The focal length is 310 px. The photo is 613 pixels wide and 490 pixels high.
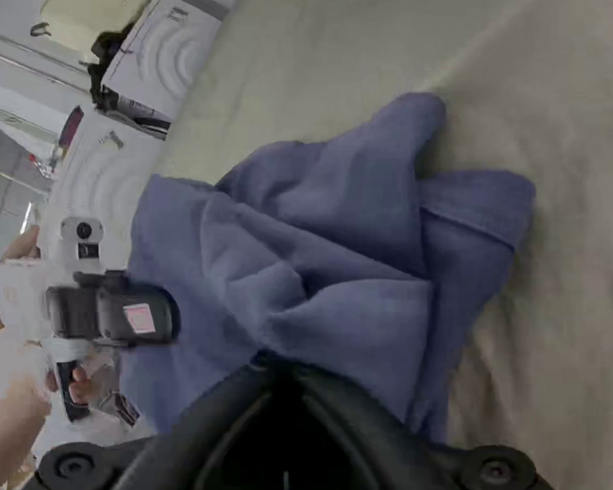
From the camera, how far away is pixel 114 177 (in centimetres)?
96.0

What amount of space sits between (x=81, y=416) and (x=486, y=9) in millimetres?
439

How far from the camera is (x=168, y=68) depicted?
102.4 centimetres

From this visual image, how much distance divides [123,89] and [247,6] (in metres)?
0.619

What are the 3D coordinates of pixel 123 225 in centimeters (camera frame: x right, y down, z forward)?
(-67.5, -5.9, 100.1)

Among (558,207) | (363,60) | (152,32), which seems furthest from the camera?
(152,32)

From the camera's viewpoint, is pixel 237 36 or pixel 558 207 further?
pixel 237 36

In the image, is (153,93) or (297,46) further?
(153,93)

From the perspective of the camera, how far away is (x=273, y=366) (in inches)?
3.47

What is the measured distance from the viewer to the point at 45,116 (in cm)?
153.5

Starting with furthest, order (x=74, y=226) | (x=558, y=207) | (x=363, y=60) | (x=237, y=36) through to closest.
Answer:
1. (x=237, y=36)
2. (x=74, y=226)
3. (x=363, y=60)
4. (x=558, y=207)

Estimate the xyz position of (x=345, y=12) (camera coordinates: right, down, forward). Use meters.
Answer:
(0.034, -0.187, 0.198)

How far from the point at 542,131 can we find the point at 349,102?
11.5 centimetres

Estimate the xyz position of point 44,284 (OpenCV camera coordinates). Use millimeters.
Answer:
(-209, 39, 187)

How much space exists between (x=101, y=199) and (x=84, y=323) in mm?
995

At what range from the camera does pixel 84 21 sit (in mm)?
848

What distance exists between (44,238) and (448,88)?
1199mm

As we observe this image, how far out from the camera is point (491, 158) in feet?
0.304

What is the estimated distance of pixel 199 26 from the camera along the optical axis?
1.074 meters

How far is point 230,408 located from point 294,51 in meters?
0.296

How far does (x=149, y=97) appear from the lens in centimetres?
99.8

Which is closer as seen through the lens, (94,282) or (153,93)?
(94,282)

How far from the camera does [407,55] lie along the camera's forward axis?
0.442ft
